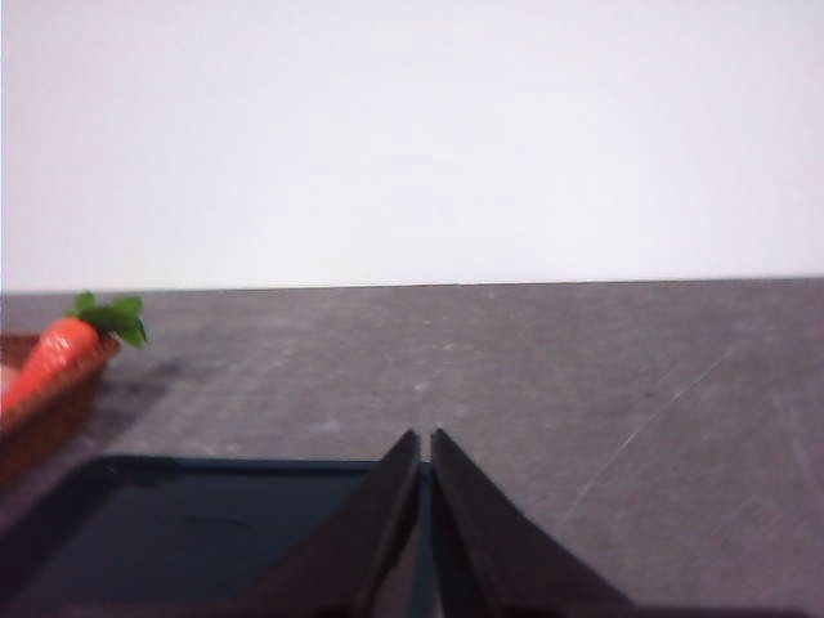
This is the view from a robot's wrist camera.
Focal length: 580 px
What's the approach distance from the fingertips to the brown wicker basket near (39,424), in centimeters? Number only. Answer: 25.5
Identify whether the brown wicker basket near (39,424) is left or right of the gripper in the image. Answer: left
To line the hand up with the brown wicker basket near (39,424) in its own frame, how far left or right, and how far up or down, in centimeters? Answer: 27.5 left and 15.7 down
